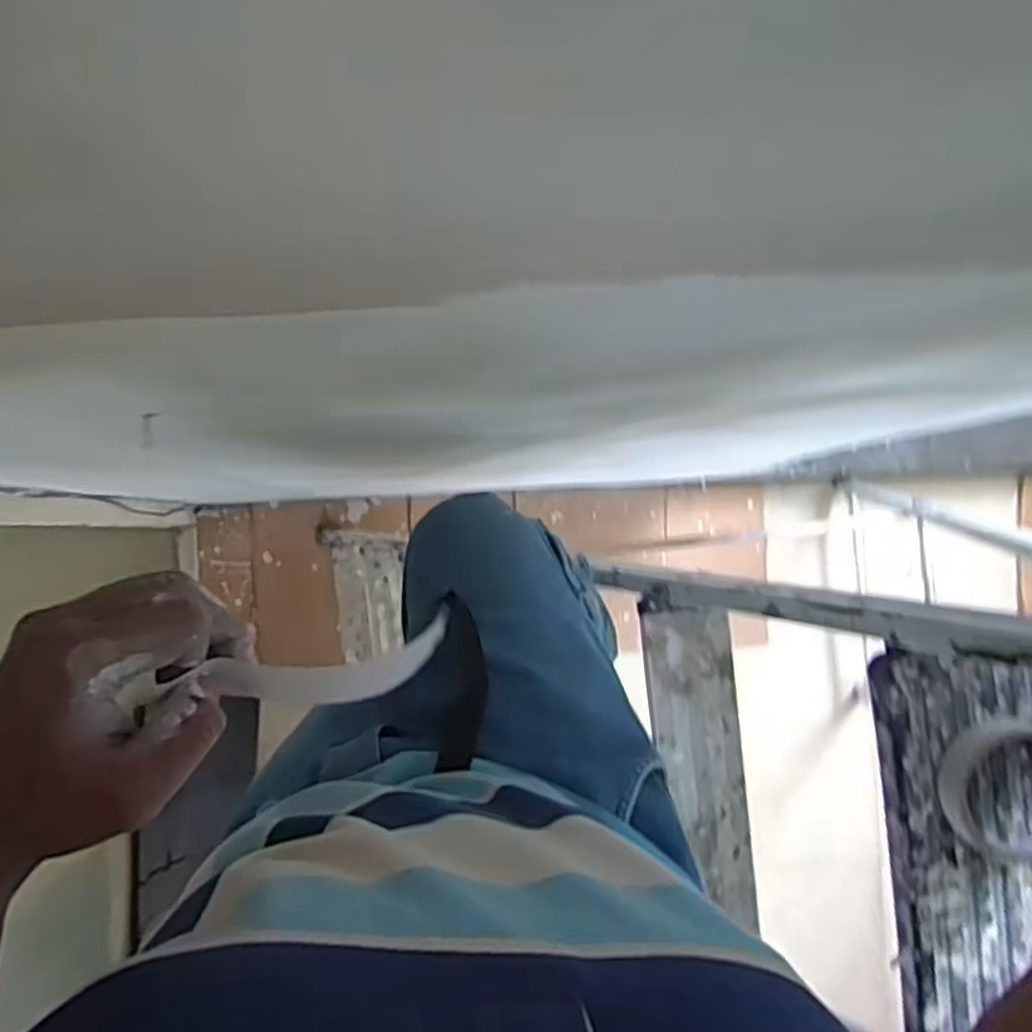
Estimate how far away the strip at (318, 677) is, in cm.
37.8
